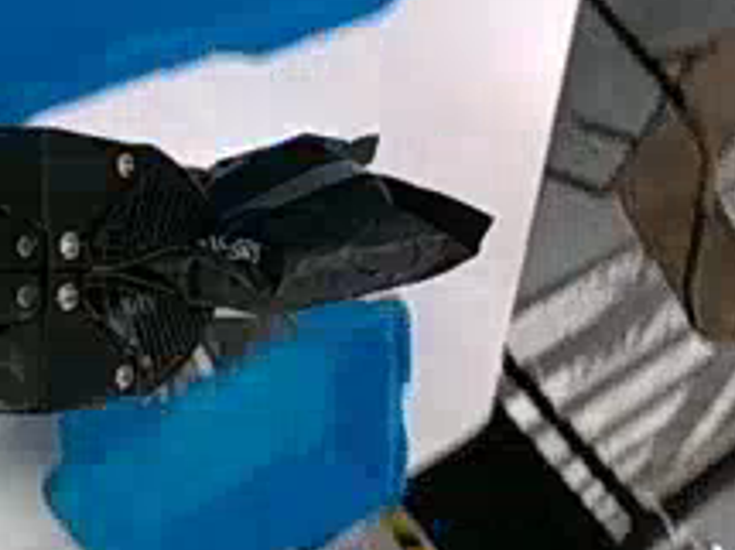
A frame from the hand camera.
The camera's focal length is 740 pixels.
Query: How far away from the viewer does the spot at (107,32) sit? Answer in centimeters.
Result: about 26.3 cm
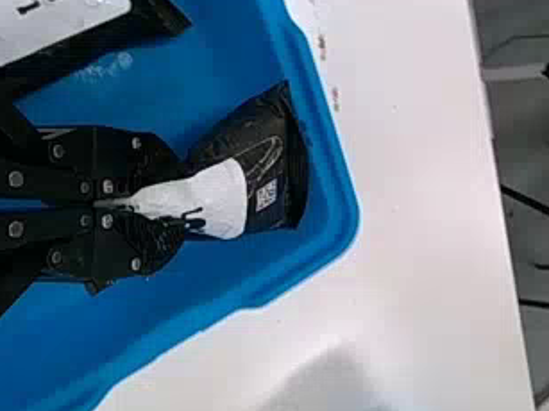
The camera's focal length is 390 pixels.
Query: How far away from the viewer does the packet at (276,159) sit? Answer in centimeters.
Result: about 18.3 cm
